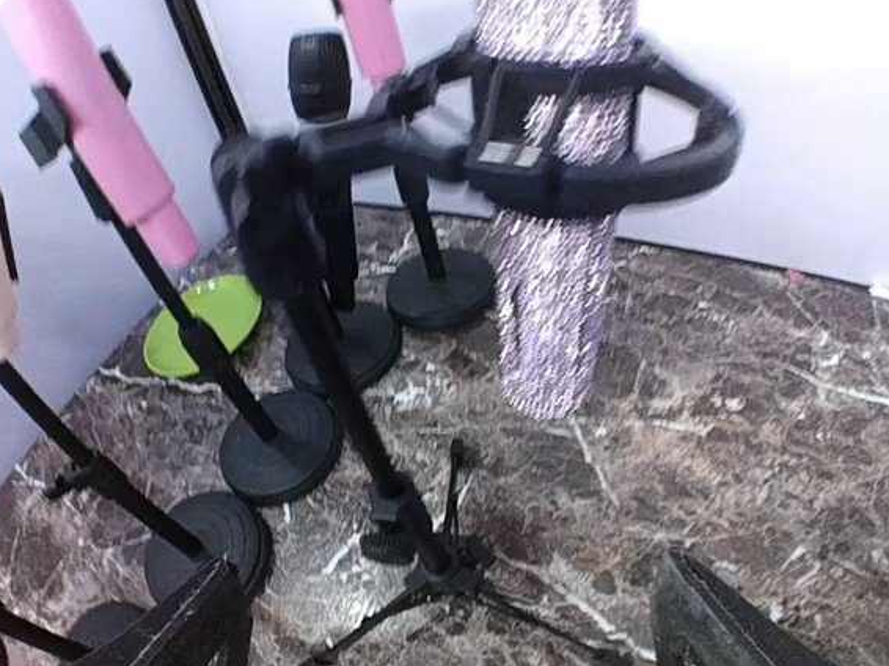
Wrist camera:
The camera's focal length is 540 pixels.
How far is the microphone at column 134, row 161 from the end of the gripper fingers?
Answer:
Roughly 23.2 centimeters.
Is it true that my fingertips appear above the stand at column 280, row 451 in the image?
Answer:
No.
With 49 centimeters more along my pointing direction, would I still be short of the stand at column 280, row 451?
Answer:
No.
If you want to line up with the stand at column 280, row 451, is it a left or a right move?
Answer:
Left.
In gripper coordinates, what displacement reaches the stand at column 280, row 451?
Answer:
Left: 13.4 centimeters, down: 17.9 centimeters, forward: 25.5 centimeters.
